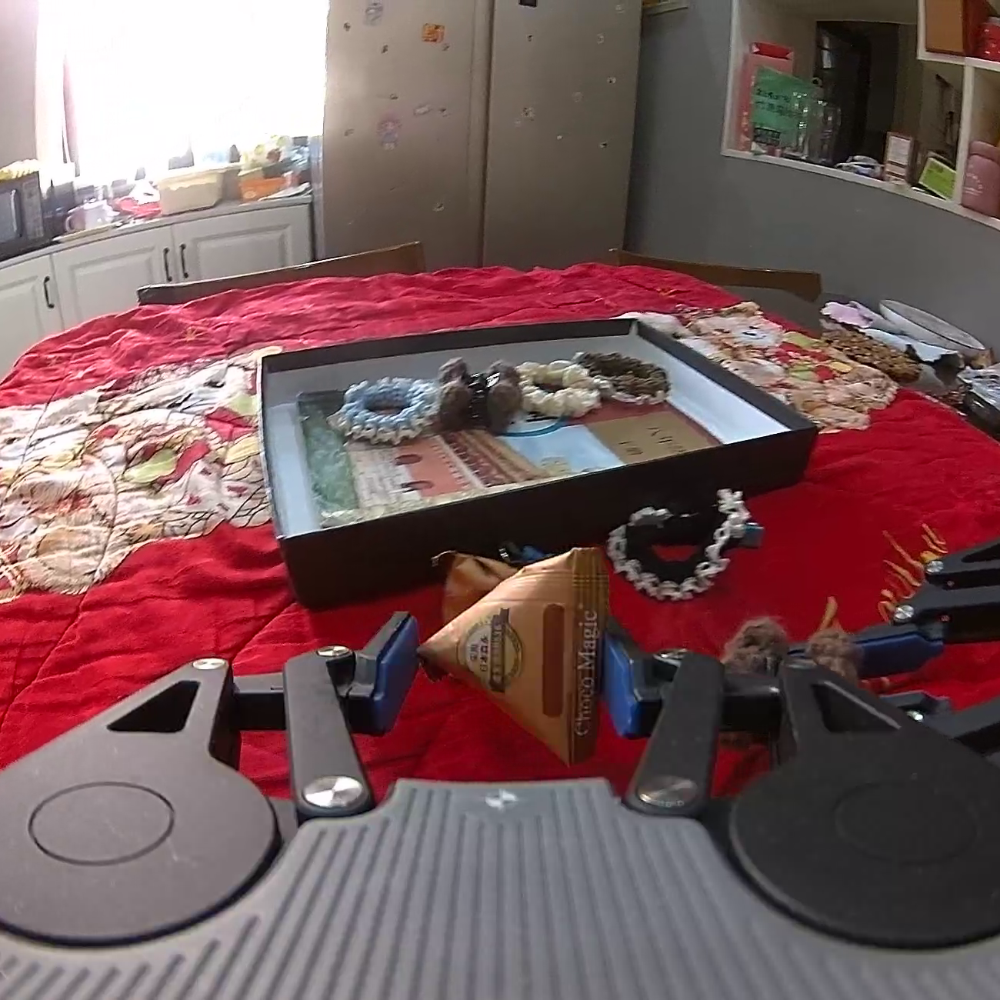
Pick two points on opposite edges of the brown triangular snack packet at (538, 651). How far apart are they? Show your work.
Actual size ≈ 4.7 cm
Endpoints: (501, 706), (602, 558)
Apparent size = √((602 − 501)² + (706 − 558)²) = 179 px
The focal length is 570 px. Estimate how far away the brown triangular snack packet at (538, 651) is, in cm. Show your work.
Distance = focal length × actual size ÷ apparent size = 570 × 4.7 ÷ 179 = 15.0 cm
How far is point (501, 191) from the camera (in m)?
1.448
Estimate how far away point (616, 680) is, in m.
0.118
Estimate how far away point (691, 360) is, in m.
0.429
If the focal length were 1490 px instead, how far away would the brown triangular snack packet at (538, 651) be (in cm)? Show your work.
Distance = focal length × actual size ÷ apparent size = 1490 × 4.7 ÷ 179 = 39.1 cm
